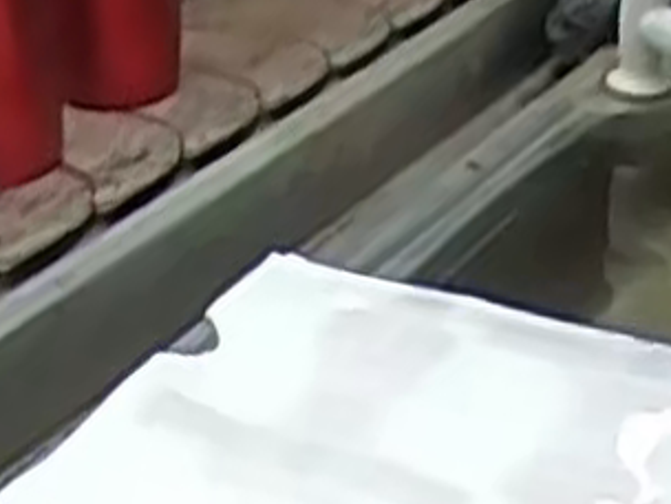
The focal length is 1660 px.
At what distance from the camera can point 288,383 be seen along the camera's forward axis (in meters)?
0.684

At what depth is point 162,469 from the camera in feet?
2.097

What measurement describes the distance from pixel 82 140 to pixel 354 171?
16.0 centimetres

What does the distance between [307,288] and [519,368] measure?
0.120 meters

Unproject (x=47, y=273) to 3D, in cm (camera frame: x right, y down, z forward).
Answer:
(-13.5, 1.0, 77.3)

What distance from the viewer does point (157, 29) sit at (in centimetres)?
100.1

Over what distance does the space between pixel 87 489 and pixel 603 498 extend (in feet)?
0.625

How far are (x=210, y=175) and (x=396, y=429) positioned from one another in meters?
0.275

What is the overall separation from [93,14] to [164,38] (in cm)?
5.9

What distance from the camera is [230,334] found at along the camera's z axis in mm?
724

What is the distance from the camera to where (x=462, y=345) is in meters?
0.694

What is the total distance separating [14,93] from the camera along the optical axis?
2.943ft

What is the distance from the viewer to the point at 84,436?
0.650 meters

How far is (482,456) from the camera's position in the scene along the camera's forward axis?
63.5 centimetres

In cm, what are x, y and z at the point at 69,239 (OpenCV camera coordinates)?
(-13.0, -0.6, 80.8)

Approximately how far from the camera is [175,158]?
3.011ft

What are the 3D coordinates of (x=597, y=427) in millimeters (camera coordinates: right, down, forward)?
(99, 67, 639)
